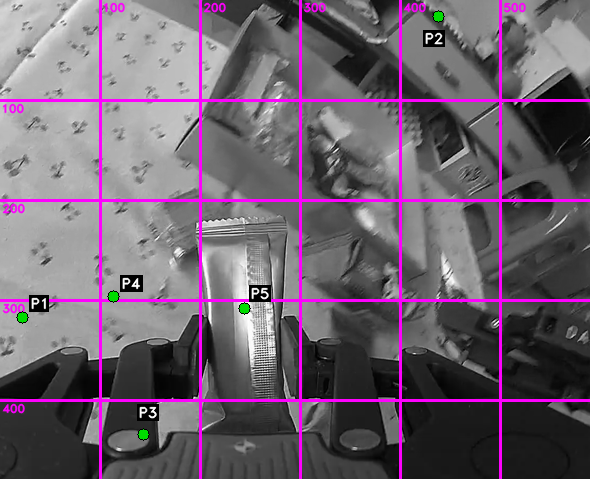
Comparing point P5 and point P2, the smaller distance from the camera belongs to point P5.
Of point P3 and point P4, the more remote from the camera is point P4.
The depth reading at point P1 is 164 millimetres.
